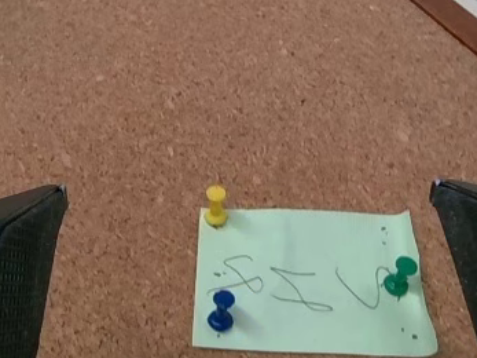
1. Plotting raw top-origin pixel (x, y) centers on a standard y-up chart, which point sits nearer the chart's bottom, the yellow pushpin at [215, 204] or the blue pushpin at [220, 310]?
The yellow pushpin.
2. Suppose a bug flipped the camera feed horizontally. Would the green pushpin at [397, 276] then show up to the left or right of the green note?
Left.
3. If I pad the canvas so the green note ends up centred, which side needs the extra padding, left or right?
Right.
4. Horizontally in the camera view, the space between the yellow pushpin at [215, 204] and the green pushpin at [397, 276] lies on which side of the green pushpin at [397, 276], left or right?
Left.
